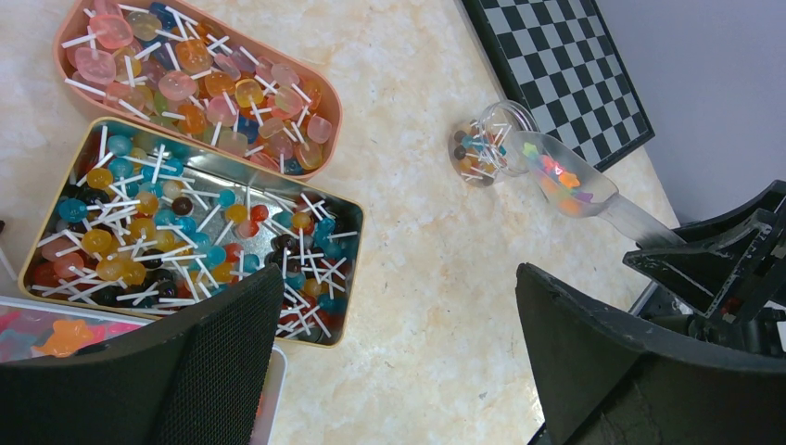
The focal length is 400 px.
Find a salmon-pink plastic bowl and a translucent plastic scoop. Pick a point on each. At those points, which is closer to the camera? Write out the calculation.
Salmon-pink plastic bowl: pixel (91, 107), depth ≈ 25.0 cm
Translucent plastic scoop: pixel (579, 190), depth ≈ 38.8 cm
Comparison: 25.0 < 38.8
Closer to the camera: salmon-pink plastic bowl
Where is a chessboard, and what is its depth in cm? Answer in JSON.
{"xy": [547, 44], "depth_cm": 57.5}
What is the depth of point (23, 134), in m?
0.261
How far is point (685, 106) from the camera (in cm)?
67.2
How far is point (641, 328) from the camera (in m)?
0.086
